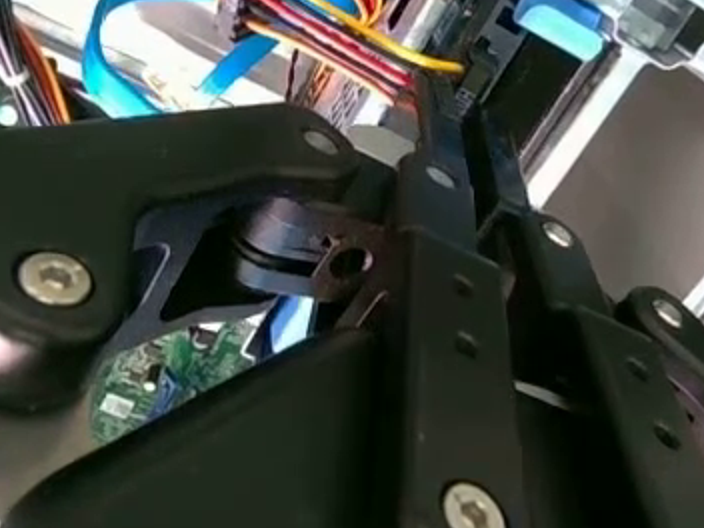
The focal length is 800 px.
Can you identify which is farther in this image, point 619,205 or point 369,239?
point 619,205

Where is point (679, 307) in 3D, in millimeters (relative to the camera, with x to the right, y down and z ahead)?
(51, 7, 122)

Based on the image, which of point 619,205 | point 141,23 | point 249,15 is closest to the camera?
point 249,15

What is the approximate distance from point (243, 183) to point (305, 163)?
0.44 inches

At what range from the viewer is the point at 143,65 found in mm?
302

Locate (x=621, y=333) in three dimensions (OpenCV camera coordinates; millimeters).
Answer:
(35, 9, 103)

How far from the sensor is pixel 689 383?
0.110 meters

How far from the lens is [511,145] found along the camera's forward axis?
0.144m

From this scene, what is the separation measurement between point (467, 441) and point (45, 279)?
0.042m

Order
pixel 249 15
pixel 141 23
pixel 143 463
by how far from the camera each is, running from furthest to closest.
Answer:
pixel 141 23 > pixel 249 15 > pixel 143 463

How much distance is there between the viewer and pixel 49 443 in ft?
0.241

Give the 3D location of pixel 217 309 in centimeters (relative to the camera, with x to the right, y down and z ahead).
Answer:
(-1.9, 0.6, 11.7)

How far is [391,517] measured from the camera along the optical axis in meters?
0.068

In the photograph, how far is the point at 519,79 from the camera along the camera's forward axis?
155 millimetres

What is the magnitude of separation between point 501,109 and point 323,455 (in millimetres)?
101

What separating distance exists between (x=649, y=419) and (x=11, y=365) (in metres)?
0.066

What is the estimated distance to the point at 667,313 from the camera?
0.119 metres

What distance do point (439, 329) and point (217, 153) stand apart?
37mm

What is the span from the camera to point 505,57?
0.152 m

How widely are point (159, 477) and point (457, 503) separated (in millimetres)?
25

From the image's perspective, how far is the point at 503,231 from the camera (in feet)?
0.419

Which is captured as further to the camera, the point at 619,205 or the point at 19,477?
the point at 619,205

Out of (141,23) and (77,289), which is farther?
(141,23)
